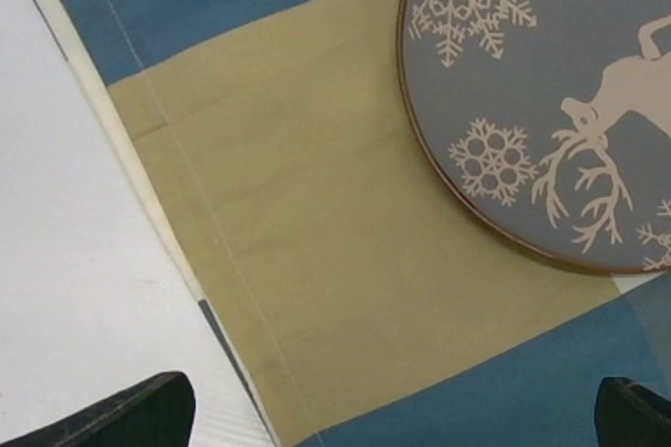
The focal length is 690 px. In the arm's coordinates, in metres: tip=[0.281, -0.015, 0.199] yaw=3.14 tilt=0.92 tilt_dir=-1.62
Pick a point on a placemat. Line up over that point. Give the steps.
Placemat: at (423, 365)
Spot straight below the gripper: (383, 360)
Gap right in the image ~ 0.019 m
Gap up in the image ~ -0.003 m
Image right, in the arm's axes = (cos(yaw), sin(yaw)) = (cos(3.14), sin(3.14)) = (-1.000, 0.002)
Image up, in the arm's axes = (-sin(yaw), cos(yaw)) = (-0.002, -1.000)
Move = gap right * image right + gap up * image up = 0.019 * (-1.000, 0.002) + (-0.003) * (-0.002, -1.000) = (-0.019, 0.003) m
New position = tip + move = (0.281, -0.015) + (-0.019, 0.003) = (0.262, -0.012) m
Distance to move = sqrt((-0.019)**2 + 0.003**2) = 0.019 m
Already lined up (within 0.02 m)? 0.019 < 0.02, so yes
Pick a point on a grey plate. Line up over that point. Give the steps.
Grey plate: at (622, 48)
Spot straight below the gripper: (383, 360)
Gap right in the image ~ 0.115 m
Gap up in the image ~ 0.152 m
Image right, in the arm's axes = (cos(yaw), sin(yaw)) = (cos(3.14), sin(3.14)) = (-1.000, 0.002)
Image up, in the arm's axes = (-sin(yaw), cos(yaw)) = (-0.002, -1.000)
Move = gap right * image right + gap up * image up = 0.115 * (-1.000, 0.002) + 0.152 * (-0.002, -1.000) = (-0.115, -0.152) m
New position = tip + move = (0.281, -0.015) + (-0.115, -0.152) = (0.166, -0.167) m
Distance to move = sqrt((-0.115)**2 + (-0.152)**2) = 0.191 m
Already lined up (within 0.02 m)? 0.191 >= 0.02, so no
